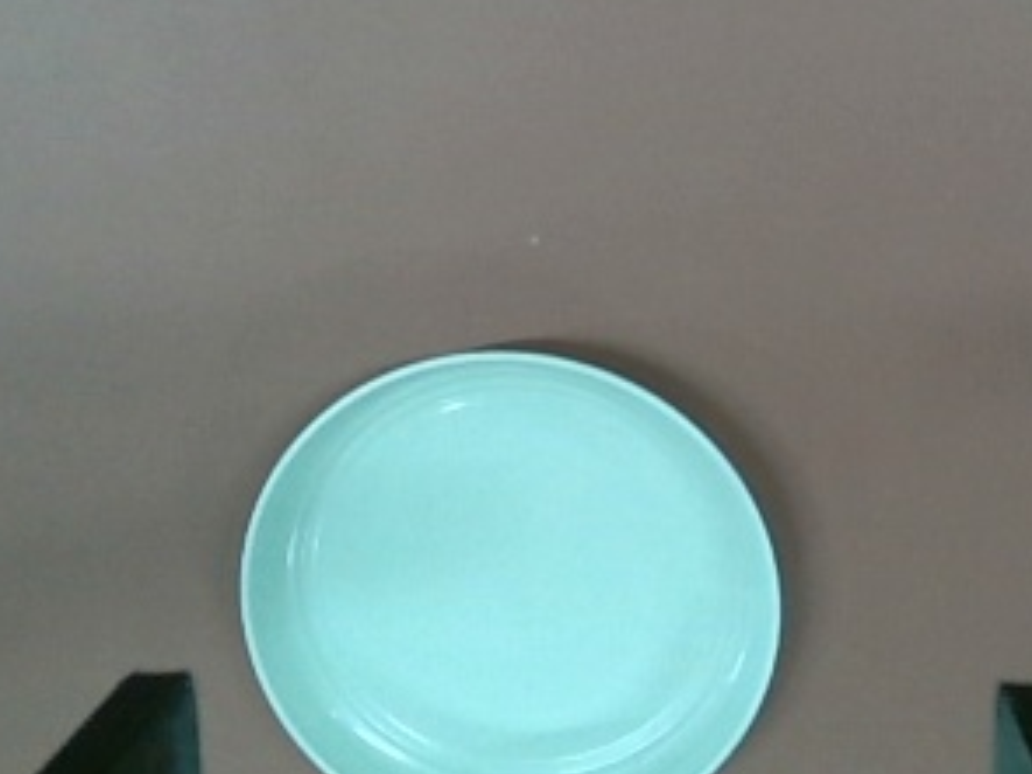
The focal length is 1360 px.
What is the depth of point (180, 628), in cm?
53.0
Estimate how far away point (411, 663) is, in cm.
52.0
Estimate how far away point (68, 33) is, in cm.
48.1
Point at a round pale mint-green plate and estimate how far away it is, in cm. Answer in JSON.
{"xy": [516, 597], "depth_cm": 51.3}
